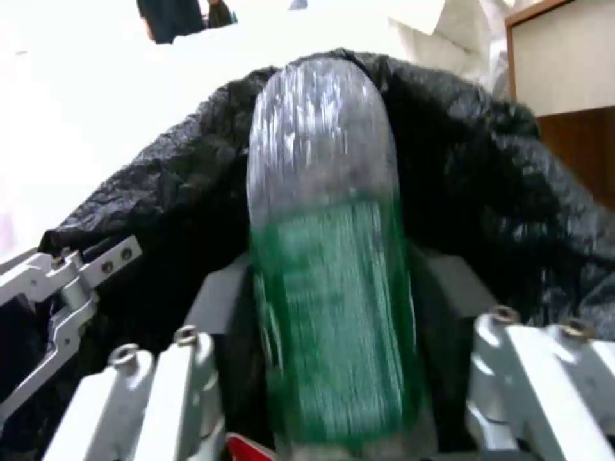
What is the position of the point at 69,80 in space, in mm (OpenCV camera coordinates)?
(-362, -168, 477)

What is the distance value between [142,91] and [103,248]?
1.290 ft

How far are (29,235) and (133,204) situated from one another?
1.335 feet

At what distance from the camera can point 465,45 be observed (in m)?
0.63

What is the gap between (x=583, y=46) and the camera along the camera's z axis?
554mm

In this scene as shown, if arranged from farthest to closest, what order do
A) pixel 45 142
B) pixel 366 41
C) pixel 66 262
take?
pixel 366 41
pixel 45 142
pixel 66 262

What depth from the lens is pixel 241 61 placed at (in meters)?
0.55

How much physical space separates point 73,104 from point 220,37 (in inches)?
9.54

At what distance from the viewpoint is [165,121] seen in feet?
1.67

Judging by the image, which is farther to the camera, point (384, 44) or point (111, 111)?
point (384, 44)

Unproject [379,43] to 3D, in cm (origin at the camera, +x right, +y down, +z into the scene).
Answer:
(14.0, -26.8, 61.1)

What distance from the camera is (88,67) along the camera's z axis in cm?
48.8

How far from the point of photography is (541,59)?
61.9 cm

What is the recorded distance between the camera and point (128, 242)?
6.99 inches

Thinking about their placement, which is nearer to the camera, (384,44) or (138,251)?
(138,251)

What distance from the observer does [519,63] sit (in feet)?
2.16

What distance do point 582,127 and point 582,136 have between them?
1.7cm
